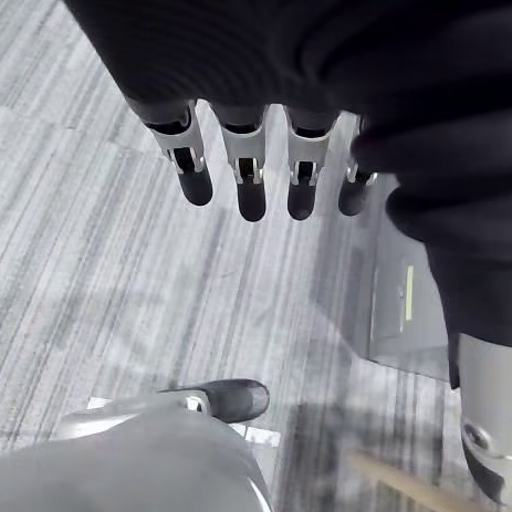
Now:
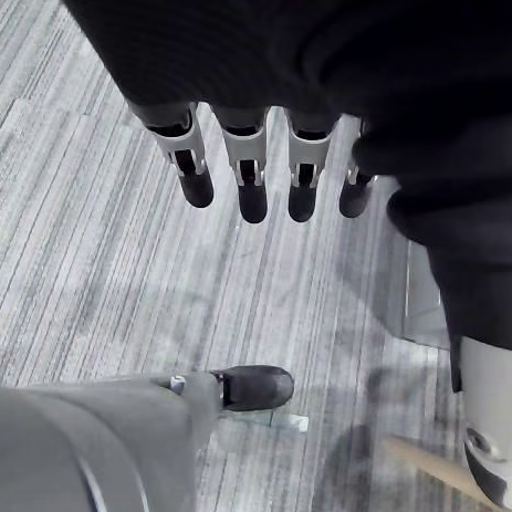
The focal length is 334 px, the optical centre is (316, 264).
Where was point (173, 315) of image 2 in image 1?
[152, 332]
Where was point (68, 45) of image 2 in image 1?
[54, 57]
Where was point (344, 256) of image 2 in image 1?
[319, 280]
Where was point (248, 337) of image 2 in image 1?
[226, 355]
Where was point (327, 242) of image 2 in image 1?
[304, 267]
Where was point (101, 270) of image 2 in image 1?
[81, 284]
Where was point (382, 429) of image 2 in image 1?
[347, 445]
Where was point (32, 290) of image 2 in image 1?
[8, 302]
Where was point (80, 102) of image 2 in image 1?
[65, 115]
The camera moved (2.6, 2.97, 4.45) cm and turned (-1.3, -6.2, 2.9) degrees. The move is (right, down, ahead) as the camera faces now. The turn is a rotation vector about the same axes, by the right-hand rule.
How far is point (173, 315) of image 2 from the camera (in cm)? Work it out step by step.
In image 1: (152, 332)
Lens distortion: small
With the camera's turn undone = (152, 332) rotated by (1.3, 6.2, -2.9) degrees = (199, 328)
Shift in x = 199 − 173 = 26 px
Pixels from centre = 199 − 316 = -117 px
Depth = (focal length × move right − pixels from centre × move ahead) / shift = (334 × 2.6 − (-117) × 4.45) / 26 = (868.4 − (-520.65)) / 26 = 1389.05 / 26 = 53.4 cm
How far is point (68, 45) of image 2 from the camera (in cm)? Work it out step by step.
In image 1: (54, 57)
Lens distortion: small
With the camera's turn undone = (54, 57) rotated by (1.3, 6.2, -2.9) degrees = (96, 74)
Shift in y = 74 − 45 = 29 px
Pixels from centre = 74 − 264 = -190 px
Depth = (focal length × move down − pixels from centre × move ahead) / shift = (334 × 2.97 − (-190) × 4.45) / 29 = (991.98 − (-845.5)) / 29 = 1837.48 / 29 = 63.4 cm
